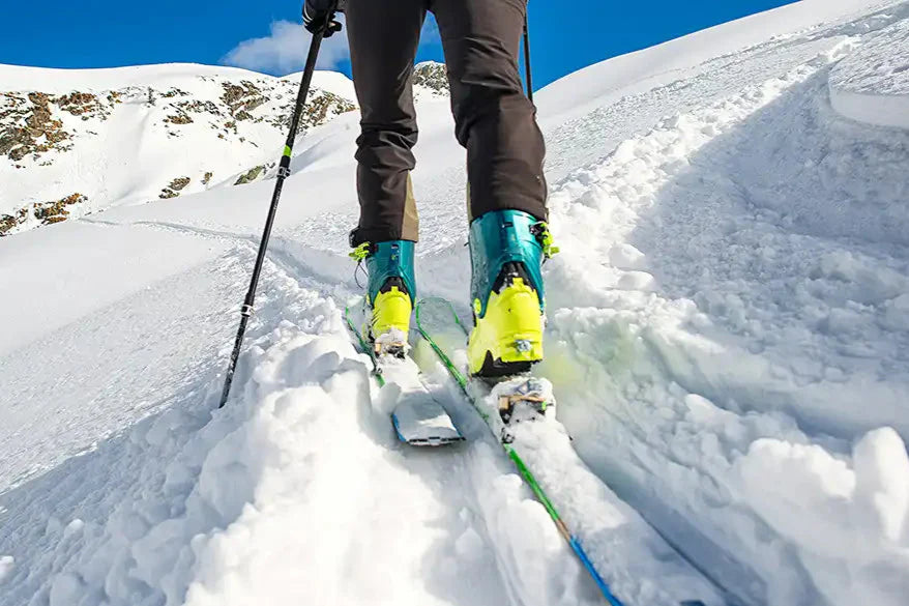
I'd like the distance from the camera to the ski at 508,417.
About 1118 millimetres
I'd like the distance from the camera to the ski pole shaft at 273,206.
About 1716 millimetres
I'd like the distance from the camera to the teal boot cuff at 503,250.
About 1180 millimetres
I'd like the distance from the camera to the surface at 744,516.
About 855 millimetres
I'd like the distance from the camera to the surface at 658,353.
About 1217 millimetres
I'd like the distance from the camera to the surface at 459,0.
About 1217 millimetres
